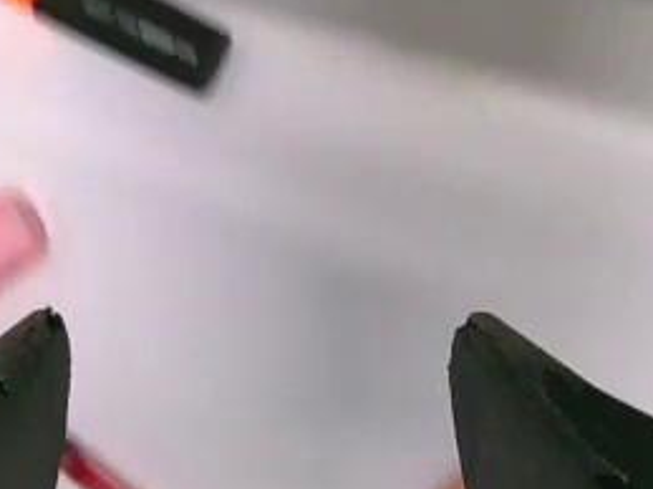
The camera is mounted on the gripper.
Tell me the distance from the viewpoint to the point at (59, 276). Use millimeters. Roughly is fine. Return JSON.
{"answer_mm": 359}
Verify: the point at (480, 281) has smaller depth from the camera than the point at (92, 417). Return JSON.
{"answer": true}
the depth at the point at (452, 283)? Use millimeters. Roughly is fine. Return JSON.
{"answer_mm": 310}
